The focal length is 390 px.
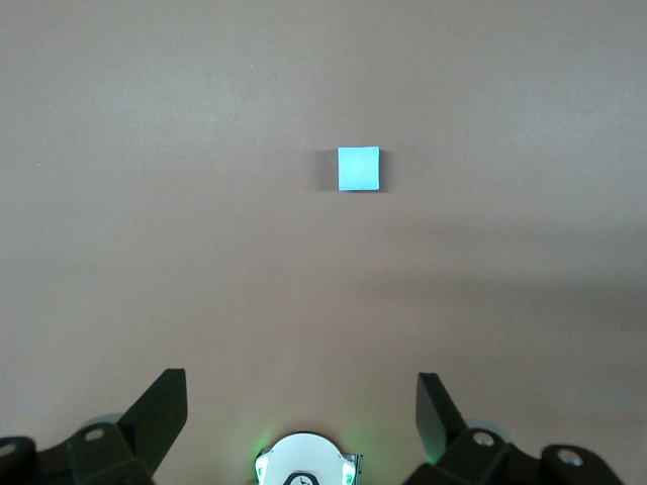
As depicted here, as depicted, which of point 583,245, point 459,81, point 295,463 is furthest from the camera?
point 295,463

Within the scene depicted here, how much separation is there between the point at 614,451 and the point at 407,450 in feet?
1.219

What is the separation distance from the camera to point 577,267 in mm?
643

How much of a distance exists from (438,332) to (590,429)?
0.339 meters

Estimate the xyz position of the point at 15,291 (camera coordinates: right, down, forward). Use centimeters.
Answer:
(-54.8, 7.9, 68.4)

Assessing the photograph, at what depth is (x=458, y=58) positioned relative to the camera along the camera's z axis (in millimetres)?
587

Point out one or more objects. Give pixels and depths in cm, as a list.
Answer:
- blue block [358,169]: 56.1 cm

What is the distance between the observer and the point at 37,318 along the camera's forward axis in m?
0.693

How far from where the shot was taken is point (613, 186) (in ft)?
2.021

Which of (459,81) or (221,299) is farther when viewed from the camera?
(221,299)

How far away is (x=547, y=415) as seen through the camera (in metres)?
0.699

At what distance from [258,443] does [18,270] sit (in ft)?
1.725

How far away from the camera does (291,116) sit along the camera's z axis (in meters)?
0.612

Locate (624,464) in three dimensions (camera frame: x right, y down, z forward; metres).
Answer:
(0.543, 0.397, 0.711)

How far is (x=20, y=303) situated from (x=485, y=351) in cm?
82.3

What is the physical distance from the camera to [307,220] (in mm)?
643

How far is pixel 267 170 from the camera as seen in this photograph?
24.78 inches

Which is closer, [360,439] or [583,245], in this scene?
[583,245]
